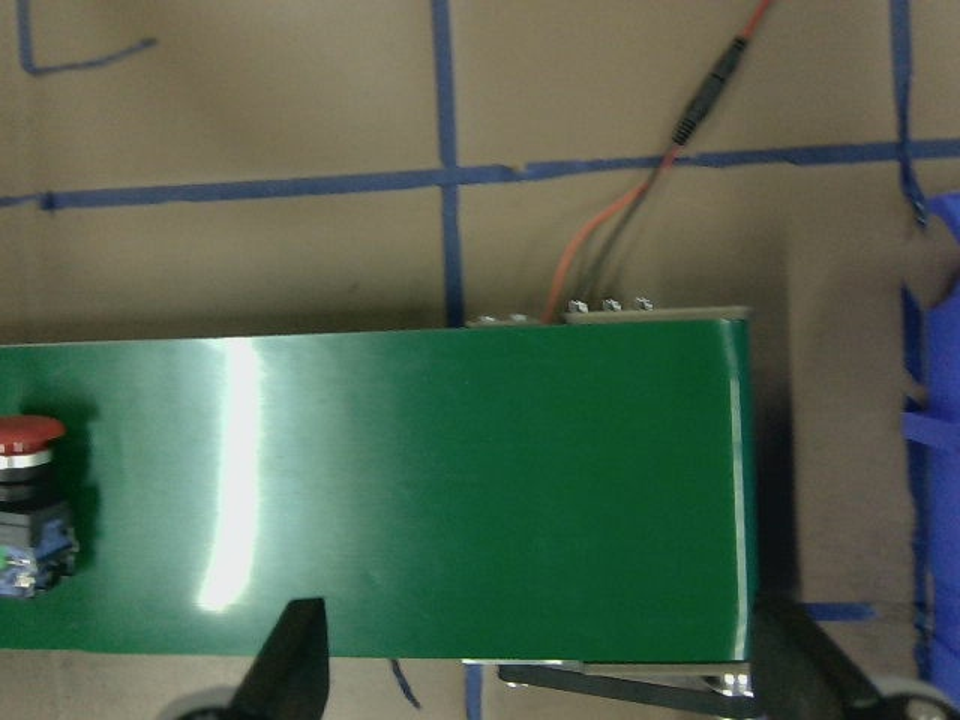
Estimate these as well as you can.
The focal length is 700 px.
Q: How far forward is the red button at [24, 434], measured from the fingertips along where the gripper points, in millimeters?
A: 157 millimeters
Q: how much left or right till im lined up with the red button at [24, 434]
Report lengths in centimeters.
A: 22.1 centimeters to the left
